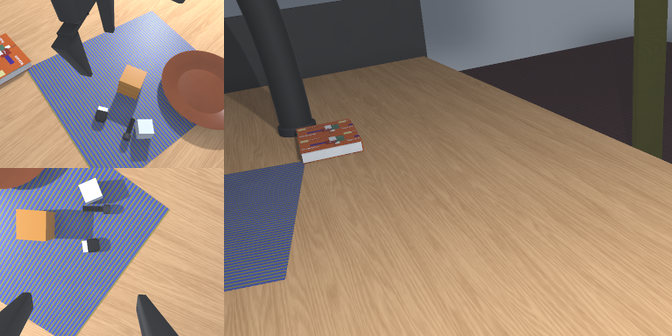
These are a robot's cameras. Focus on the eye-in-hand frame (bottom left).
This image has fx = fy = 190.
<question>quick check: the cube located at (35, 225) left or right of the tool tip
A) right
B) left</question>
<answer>B) left</answer>
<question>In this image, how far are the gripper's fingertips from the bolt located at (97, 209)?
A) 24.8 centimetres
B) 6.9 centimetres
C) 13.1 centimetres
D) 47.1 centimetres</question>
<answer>A) 24.8 centimetres</answer>
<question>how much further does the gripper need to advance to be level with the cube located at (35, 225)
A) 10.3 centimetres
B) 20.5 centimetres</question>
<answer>B) 20.5 centimetres</answer>
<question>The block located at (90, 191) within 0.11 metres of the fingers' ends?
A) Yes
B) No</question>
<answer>B) No</answer>
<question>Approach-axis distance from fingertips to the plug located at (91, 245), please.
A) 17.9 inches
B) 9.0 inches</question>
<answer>B) 9.0 inches</answer>
